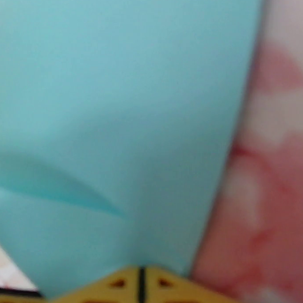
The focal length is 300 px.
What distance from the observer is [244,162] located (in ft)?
0.215

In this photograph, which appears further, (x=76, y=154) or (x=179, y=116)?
(x=76, y=154)

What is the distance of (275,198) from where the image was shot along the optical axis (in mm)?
62

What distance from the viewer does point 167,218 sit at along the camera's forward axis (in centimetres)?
8.0

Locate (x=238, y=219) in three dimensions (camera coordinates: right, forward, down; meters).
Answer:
(0.021, 0.070, 0.017)

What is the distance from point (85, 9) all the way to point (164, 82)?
0.115 feet

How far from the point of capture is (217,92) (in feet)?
0.209

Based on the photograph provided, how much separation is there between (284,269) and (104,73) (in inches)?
2.76

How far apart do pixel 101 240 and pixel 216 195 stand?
4.4 centimetres

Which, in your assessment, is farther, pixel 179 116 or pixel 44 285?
pixel 44 285

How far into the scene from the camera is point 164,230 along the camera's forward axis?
82 mm

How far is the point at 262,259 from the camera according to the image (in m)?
0.067

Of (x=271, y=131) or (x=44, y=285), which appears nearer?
(x=271, y=131)

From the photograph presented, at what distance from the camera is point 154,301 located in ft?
0.228

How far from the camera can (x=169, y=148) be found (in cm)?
7.4

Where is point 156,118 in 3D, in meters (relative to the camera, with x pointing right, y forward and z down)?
(0.001, 0.073, -0.008)

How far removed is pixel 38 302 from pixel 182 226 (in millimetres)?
81
